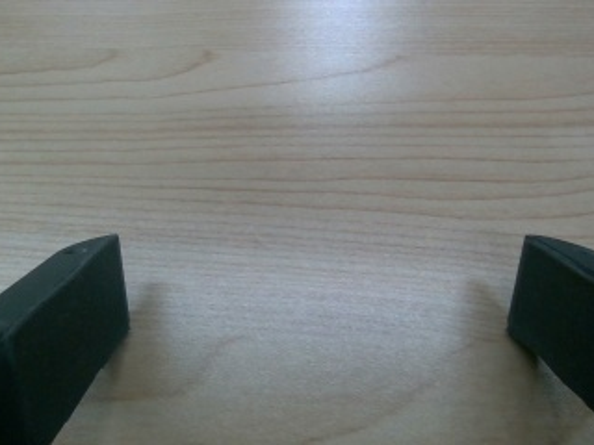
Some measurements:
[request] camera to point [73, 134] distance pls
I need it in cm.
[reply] About 12.2 centimeters.
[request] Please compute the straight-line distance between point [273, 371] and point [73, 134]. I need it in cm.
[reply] About 9.3 centimeters.
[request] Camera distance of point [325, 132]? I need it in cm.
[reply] About 12.4 centimeters.
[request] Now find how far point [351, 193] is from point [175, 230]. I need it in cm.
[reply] About 4.9 centimeters.
